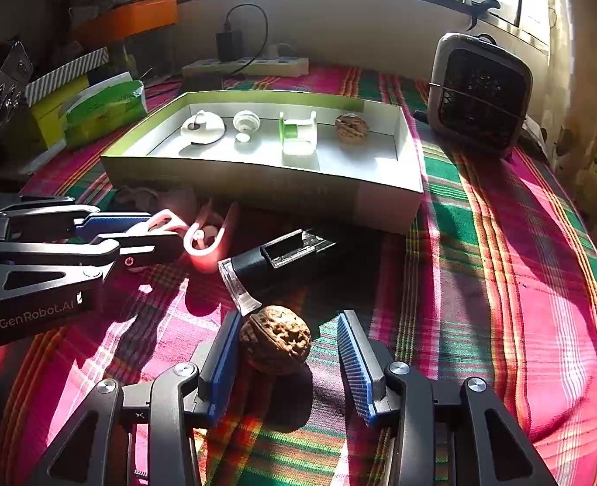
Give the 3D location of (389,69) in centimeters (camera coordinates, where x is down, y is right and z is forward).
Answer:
(-37.1, 19.8, 46.6)

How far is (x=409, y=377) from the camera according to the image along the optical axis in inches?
2.85

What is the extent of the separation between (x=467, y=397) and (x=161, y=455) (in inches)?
3.33

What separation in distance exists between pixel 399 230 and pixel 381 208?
0.067 feet

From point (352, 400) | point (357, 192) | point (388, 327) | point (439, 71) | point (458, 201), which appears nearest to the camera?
point (352, 400)

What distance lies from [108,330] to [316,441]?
0.123m

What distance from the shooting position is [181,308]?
13.1cm

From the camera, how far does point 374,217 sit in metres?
0.159

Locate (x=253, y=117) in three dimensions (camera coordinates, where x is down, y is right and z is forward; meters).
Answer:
(-0.118, -0.041, 0.232)

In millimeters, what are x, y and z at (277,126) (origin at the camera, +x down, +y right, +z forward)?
(-121, -21, 260)

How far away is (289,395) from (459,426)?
0.238ft

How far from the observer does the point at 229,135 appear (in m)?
0.248

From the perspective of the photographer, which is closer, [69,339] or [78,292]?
[78,292]

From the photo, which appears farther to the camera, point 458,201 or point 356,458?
point 458,201

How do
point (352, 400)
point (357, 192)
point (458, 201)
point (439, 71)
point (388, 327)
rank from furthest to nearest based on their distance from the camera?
point (439, 71) > point (458, 201) > point (357, 192) > point (388, 327) > point (352, 400)

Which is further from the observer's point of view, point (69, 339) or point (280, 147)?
point (280, 147)

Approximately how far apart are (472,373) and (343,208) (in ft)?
0.394

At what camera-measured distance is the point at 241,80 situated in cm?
39.2

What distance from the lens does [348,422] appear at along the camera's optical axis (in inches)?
3.78

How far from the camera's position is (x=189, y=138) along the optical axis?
0.749ft

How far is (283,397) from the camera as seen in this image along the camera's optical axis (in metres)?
0.104

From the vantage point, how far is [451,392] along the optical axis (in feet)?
0.222

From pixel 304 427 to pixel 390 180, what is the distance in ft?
0.589
